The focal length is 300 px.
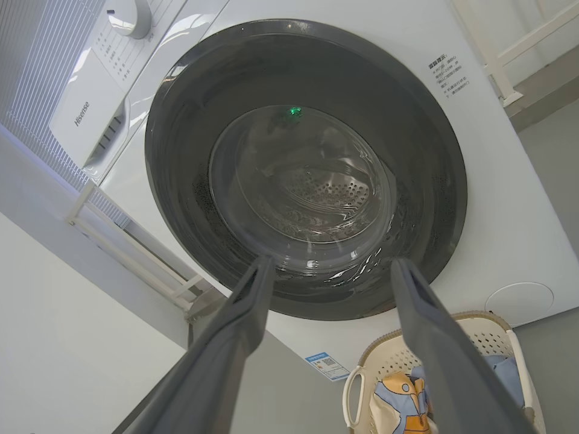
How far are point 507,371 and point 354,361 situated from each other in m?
0.347

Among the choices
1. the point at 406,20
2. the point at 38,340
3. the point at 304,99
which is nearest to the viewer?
the point at 406,20

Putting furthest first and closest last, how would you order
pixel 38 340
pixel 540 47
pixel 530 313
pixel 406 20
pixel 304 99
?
pixel 38 340, pixel 540 47, pixel 530 313, pixel 304 99, pixel 406 20

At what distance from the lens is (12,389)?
4.646 ft

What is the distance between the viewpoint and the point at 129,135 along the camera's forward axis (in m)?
0.474

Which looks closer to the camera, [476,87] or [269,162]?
[476,87]

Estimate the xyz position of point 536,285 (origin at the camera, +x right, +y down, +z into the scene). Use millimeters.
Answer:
(398, 112, 430)

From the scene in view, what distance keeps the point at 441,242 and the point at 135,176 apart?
491 mm

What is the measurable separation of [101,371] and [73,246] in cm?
62.6

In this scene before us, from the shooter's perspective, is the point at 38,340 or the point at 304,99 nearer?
the point at 304,99

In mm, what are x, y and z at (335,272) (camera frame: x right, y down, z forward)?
(79, 99, 513)

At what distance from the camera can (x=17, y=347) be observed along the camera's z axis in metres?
1.417

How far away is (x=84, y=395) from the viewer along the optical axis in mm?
1523

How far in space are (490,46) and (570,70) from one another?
0.290 meters

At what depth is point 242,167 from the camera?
48.8cm

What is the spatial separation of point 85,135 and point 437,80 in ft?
1.725

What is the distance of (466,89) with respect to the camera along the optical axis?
0.317 m

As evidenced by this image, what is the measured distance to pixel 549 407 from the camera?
38.6cm

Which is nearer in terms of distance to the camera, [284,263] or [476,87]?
[476,87]

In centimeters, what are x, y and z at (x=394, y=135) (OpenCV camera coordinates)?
(12.4, -9.7, 33.9)

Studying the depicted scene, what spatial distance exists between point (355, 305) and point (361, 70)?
14.87 inches

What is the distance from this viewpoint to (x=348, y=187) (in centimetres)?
46.2

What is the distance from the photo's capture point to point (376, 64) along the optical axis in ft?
0.970
